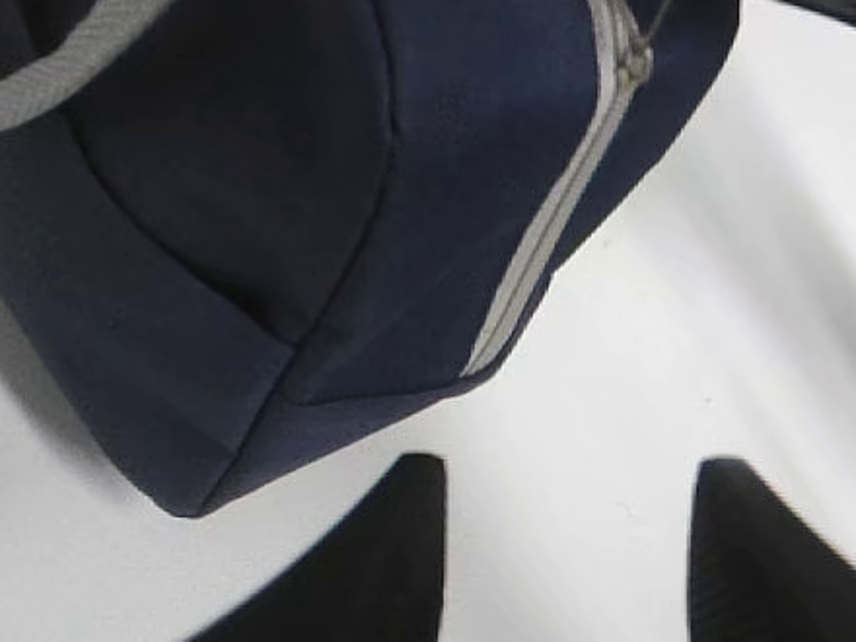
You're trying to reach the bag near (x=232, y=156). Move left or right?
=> left
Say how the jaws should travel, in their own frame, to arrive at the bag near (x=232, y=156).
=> left 7.2 cm, then up 2.8 cm, then forward 9.7 cm
